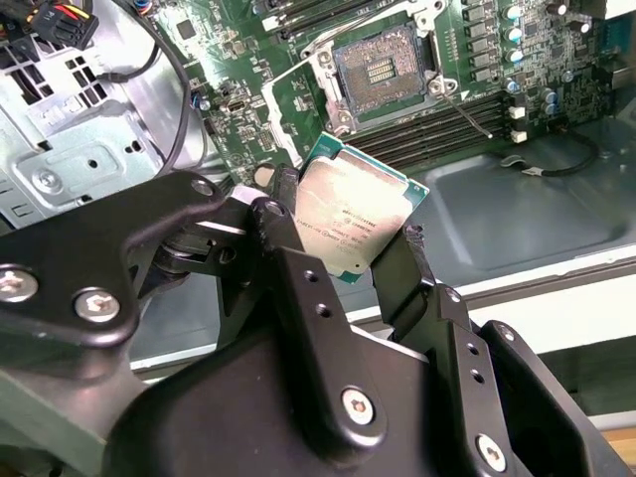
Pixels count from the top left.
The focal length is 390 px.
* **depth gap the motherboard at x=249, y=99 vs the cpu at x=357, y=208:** 16 cm
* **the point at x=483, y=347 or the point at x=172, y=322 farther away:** the point at x=172, y=322
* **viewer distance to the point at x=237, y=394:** 6 cm
